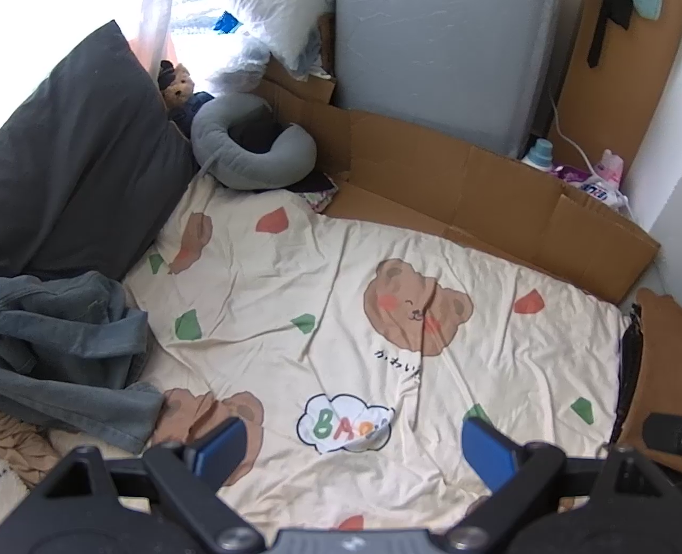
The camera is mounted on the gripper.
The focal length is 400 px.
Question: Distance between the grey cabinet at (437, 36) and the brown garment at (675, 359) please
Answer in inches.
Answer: About 30 inches apart.

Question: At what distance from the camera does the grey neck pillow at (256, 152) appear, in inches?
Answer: Looks like 33 inches.

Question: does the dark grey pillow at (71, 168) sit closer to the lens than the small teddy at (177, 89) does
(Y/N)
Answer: Y

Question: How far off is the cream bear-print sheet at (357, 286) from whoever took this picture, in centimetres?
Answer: Roughly 76 centimetres from the viewpoint.

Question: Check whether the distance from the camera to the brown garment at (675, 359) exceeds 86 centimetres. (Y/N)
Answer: N

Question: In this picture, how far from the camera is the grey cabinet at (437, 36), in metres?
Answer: I'd estimate 0.67 metres.

